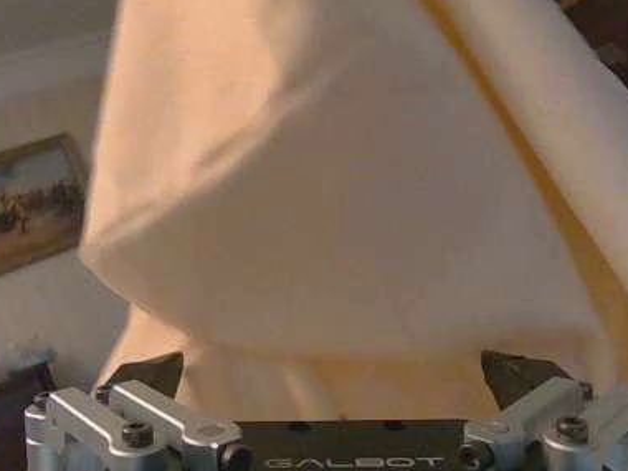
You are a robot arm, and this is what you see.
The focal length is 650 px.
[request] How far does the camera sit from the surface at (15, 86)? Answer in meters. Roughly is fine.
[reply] The depth is 3.54 m.
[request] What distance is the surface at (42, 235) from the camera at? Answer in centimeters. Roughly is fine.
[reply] Depth: 342 cm.
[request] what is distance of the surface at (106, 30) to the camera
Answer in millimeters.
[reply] Depth: 3726 mm.
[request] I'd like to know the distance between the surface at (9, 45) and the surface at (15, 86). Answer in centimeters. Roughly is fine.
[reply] Straight line: 23 cm.
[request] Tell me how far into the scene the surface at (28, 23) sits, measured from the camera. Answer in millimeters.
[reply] It's 3314 mm away.
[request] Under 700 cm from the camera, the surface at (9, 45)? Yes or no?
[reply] yes
